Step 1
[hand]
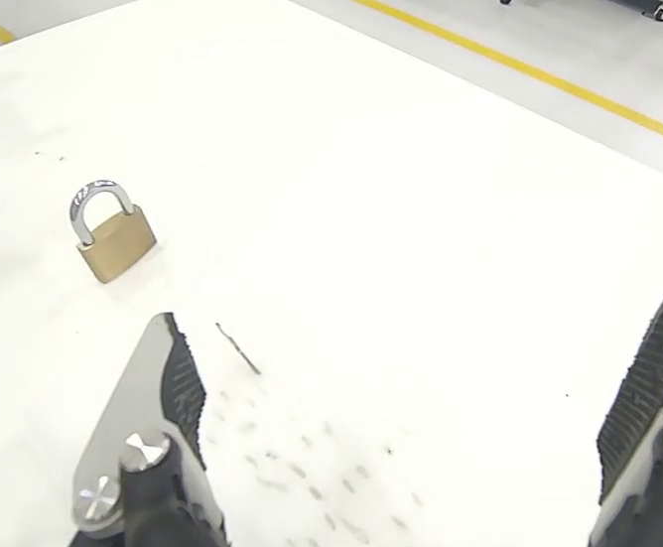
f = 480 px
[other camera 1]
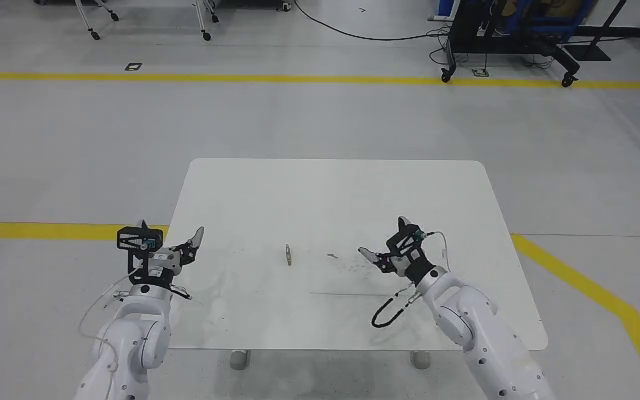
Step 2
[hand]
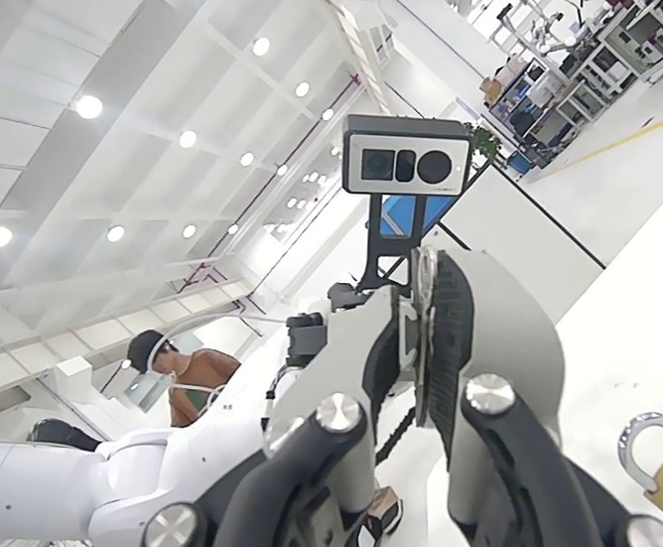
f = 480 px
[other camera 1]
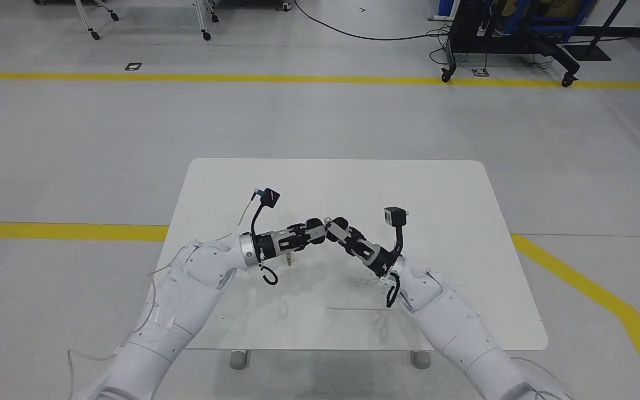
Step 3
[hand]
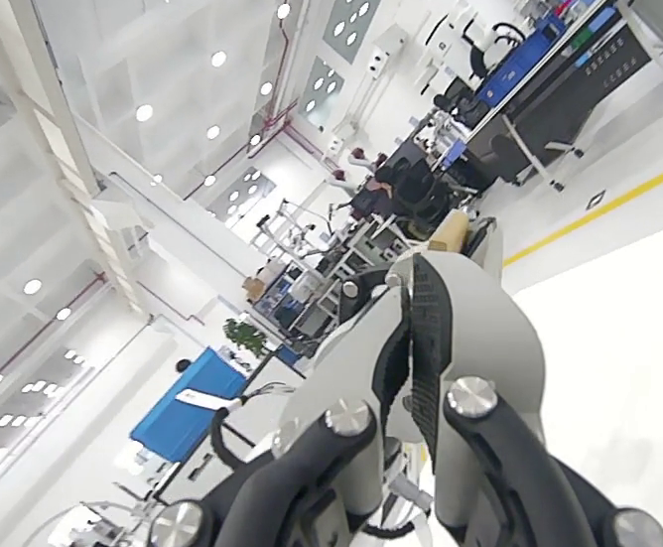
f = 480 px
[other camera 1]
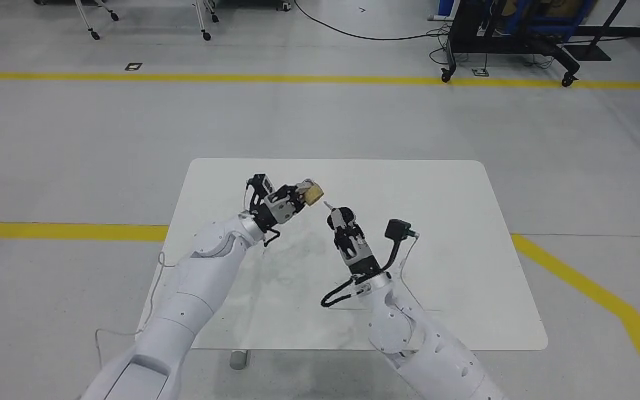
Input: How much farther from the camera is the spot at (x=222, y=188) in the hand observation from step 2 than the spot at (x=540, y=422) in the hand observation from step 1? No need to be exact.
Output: 6.00 m
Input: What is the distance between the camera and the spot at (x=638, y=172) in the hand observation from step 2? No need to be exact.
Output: 3.05 m
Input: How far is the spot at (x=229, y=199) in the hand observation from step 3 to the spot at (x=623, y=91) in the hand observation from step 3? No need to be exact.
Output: 4.43 m
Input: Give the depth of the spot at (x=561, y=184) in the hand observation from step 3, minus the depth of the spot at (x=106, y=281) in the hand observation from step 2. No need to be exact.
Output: -2.43 m
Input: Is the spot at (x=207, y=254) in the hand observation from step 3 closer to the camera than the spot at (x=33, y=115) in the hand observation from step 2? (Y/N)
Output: N
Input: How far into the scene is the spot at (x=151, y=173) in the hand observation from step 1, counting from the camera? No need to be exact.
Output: 0.39 m
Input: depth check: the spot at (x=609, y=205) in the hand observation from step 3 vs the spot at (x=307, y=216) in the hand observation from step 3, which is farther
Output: the spot at (x=307, y=216) in the hand observation from step 3
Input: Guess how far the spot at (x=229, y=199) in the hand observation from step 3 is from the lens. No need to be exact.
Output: 6.09 m
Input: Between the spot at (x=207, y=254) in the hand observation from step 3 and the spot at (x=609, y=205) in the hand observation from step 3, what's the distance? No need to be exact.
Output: 3.91 m
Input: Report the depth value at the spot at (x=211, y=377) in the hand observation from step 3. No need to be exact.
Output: 2.18 m
